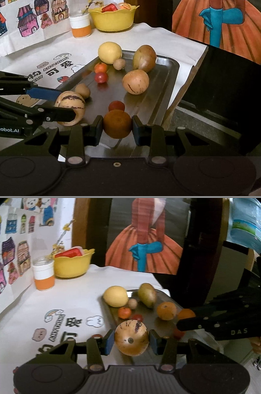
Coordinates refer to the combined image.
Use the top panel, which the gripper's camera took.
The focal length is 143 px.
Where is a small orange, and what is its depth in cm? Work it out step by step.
Position in the image: (117, 124)
Endpoints: (117, 109), (117, 139)
Apparent span = 139 - 109 = 30 px
Physical span ≈ 3.0 cm
Depth = focal length · physical span / apparent span = 143 · 3.0 / 30 = 14.3 cm
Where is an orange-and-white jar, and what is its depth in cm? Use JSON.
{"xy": [79, 26], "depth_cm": 51.0}
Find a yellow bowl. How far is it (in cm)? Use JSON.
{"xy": [113, 17], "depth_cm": 49.5}
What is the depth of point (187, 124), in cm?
90.7
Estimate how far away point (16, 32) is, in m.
0.381
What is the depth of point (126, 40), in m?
0.482
